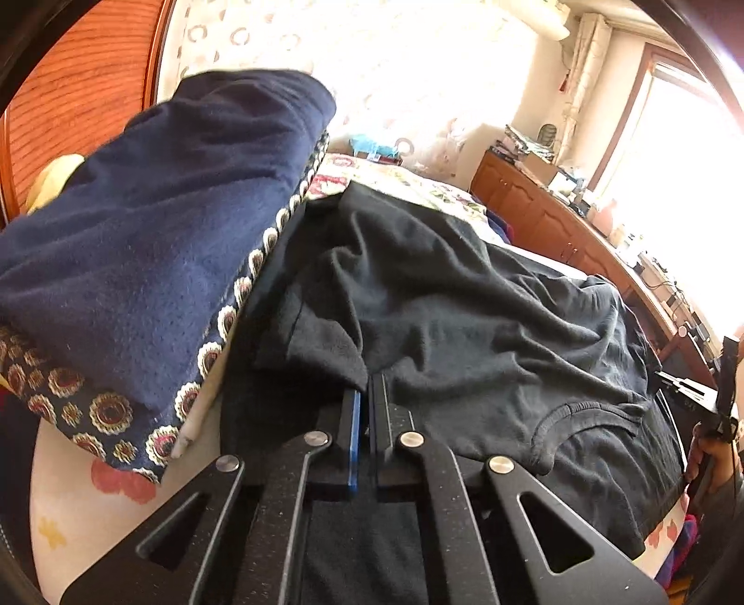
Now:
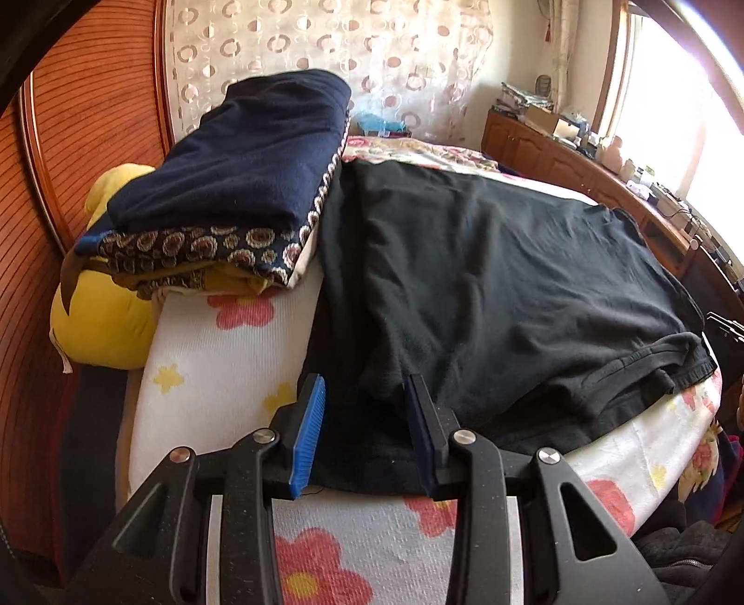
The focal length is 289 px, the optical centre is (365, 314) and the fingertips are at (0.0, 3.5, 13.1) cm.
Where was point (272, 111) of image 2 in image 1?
[203, 127]
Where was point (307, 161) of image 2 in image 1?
[202, 252]
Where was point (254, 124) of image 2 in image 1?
[176, 146]
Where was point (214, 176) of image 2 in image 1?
[67, 261]
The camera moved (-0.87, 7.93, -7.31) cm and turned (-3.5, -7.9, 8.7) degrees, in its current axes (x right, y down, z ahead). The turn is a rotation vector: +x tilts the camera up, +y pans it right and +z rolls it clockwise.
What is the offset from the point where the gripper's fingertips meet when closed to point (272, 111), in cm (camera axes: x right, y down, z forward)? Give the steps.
Match in image 1: (203, 127)
Lens distortion: too large to triangulate
Depth ≈ 20.1 cm
Right of the camera ≈ -8.3 cm
Down from the camera ≈ -18.1 cm
Offset = (right, down, depth) - fingertips = (-8.3, -18.1, 20.1) - (0.0, 3.5, 13.1) = (-8.3, -21.6, 7.0) cm
Between the fingers? no
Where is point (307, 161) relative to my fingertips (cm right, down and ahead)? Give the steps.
Match in image 1: (202, 252)
Lens distortion: too large to triangulate
Depth ≈ 16.5 cm
Right of the camera ≈ -3.8 cm
Down from the camera ≈ -9.8 cm
Offset = (right, down, depth) - fingertips = (-3.8, -9.8, 16.5) - (0.0, 3.5, 13.1) = (-3.8, -13.3, 3.4) cm
Between the fingers? no
